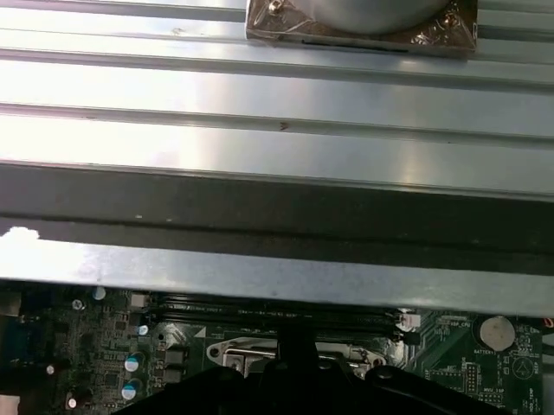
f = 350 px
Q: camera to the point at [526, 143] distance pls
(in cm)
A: 23.3 cm
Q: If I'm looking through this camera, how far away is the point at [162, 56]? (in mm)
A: 241 mm
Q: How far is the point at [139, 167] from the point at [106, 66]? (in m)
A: 0.078 m
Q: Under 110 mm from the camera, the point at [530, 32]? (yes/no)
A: no
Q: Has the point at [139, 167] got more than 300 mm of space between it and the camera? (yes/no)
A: no
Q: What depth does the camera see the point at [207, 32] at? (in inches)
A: 9.6 in
